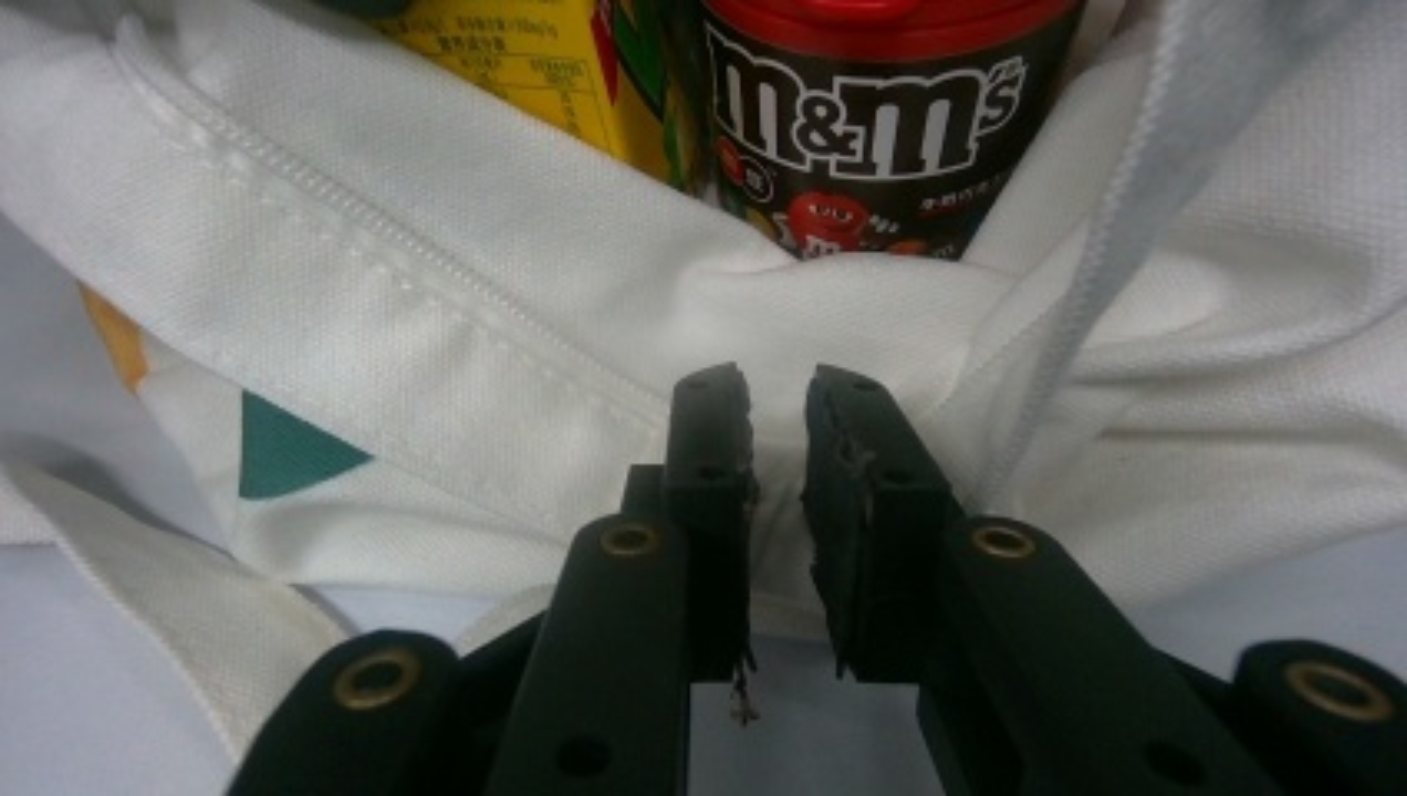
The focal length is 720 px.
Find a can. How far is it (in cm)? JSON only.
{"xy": [877, 94], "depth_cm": 10.6}
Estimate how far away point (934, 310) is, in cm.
10.7
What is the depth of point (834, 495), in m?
0.08
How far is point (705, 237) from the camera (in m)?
0.12
